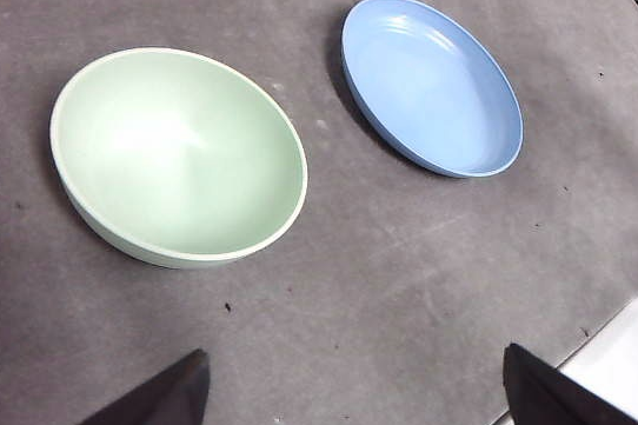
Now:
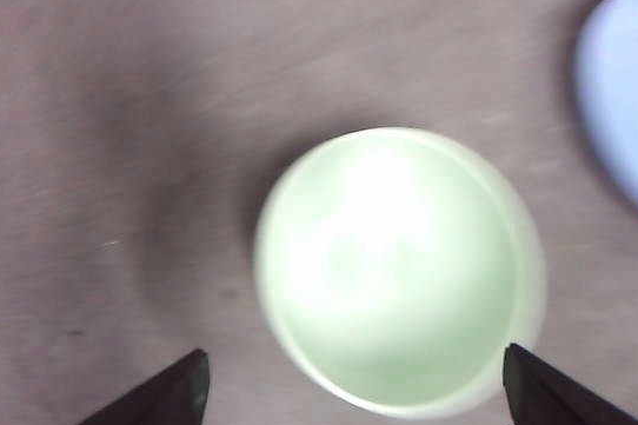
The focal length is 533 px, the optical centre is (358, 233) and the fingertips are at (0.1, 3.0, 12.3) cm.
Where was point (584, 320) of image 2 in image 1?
[366, 235]
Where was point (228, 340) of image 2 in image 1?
[23, 246]
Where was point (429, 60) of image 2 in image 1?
[217, 36]
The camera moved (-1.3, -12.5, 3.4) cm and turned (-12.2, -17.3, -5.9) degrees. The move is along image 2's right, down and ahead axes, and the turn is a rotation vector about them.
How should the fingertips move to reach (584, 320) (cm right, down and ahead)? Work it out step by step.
Same point in image 1: (366, 235)
Lens distortion: small
Corrected for the turn = (366, 235) rotated by (12.2, 17.3, 5.9) degrees = (541, 126)
Disparity in y = 126 - 320 = -194 px
Pixels from centre = 126 - 233 = -107 px
Depth = (focal length × move down - pixels from centre × move ahead) / disparity = (533 × (-12.5) - (-107) × 3.4) / (-194) = (-6662.5 - (-363.8)) / (-194) = -6298.7 / (-194) = 32.5 cm
Right of the camera = (x - centre x) × depth / focal length = (584 - 358) × 32.5 / 533 = 13.8 cm
Down from the camera = (y - centre y) × depth / focal length = (320 - 233) × 32.5 / 533 = 5.3 cm
Offset = (right, down, depth) - fingertips = (13.8, 5.3, 32.5) - (0.1, 3.0, 12.3) = (13.7, 2.3, 20.2) cm
Between the fingers? no
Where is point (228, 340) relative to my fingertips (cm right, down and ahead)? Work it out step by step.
Same point in image 1: (23, 246)
Lens distortion: small
Corrected for the turn = (23, 246) rotated by (12.2, 17.3, 5.9) degrees = (218, 113)
Disparity in y = 113 - 340 = -227 px
Pixels from centre = 113 - 233 = -120 px
Depth = (focal length × move down - pixels from centre × move ahead) / disparity = (533 × (-12.5) - (-120) × 3.4) / (-227) = (-6662.5 - (-408)) / (-227) = -6254.5 / (-227) = 27.6 cm
Right of the camera = (x - centre x) × depth / focal length = (228 - 358) × 27.6 / 533 = -6.7 cm
Down from the camera = (y - centre y) × depth / focal length = (340 - 233) × 27.6 / 533 = 5.5 cm
Offset = (right, down, depth) - fingertips = (-6.7, 5.5, 27.6) - (0.1, 3.0, 12.3) = (-6.8, 2.5, 15.3) cm
Between the fingers? no
